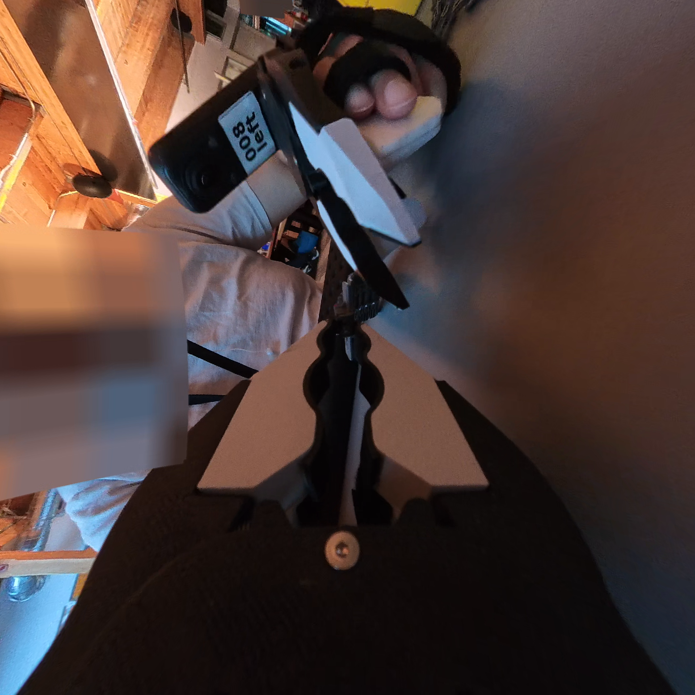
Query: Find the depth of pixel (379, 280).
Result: 0.167 m
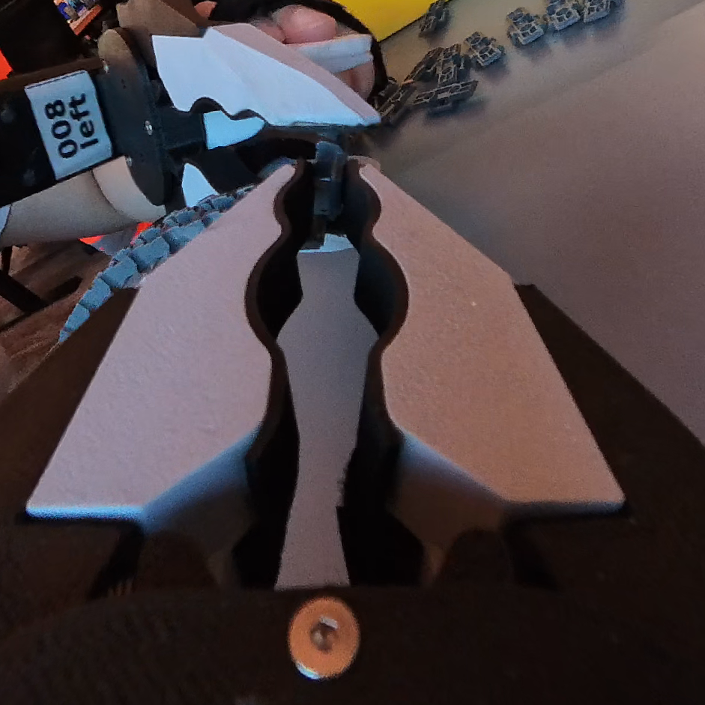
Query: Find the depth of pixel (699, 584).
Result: 0.065 m
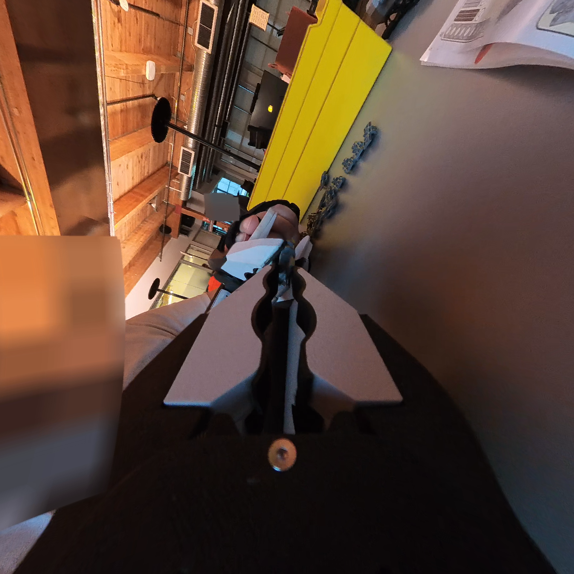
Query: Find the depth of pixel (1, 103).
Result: 2.172 m
